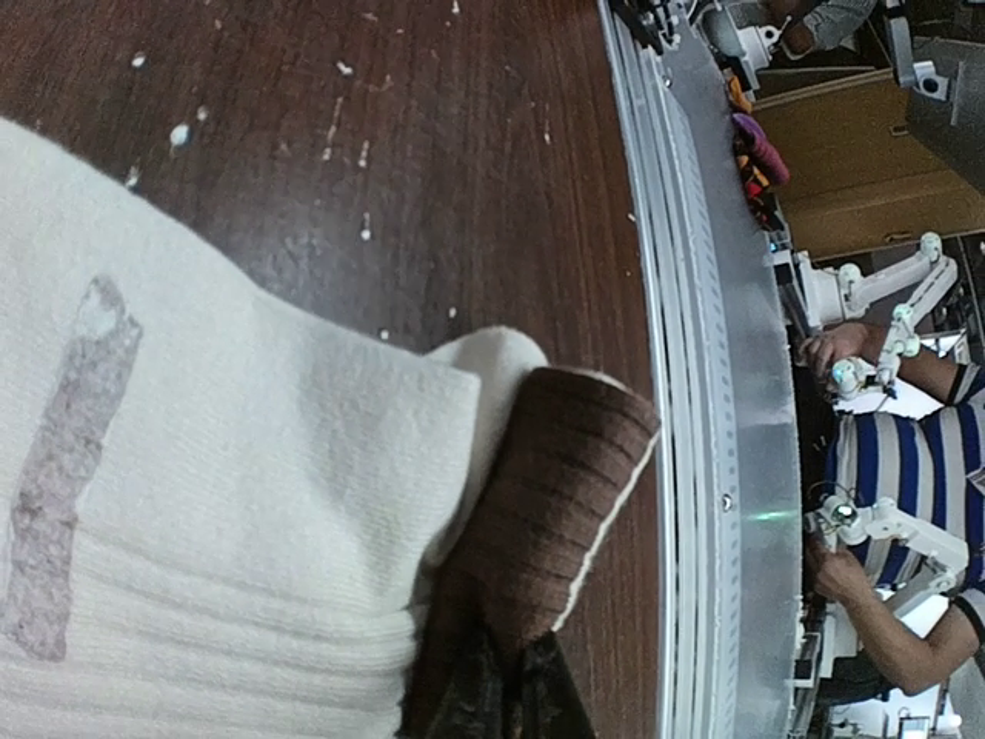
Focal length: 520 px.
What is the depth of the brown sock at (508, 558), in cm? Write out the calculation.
True span ≈ 2.4 cm
Opposite edges: (460, 537), (579, 589)
Span in the image = sqrt((579 - 460)^2 + (589 - 537)^2) = 130 px
Distance from the camera = focal length * true span / span in the image = 520 * 2.4 / 130 = 9.6 cm
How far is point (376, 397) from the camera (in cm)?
8.3
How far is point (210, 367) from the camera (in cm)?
6.6
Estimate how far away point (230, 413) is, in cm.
6.8
